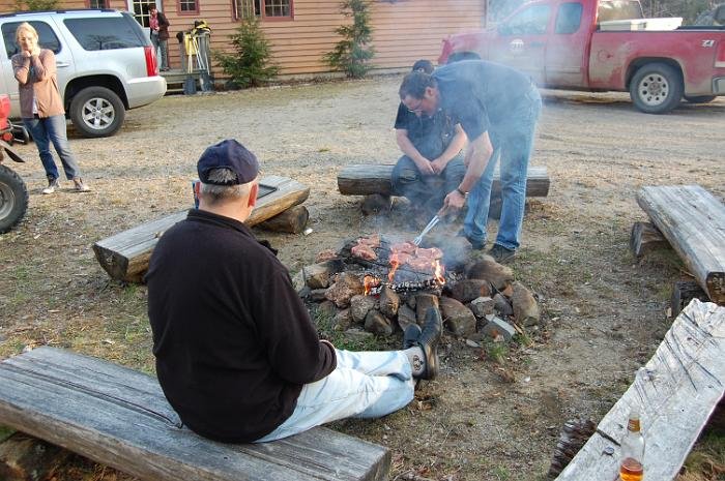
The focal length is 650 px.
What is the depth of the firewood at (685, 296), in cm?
417.6
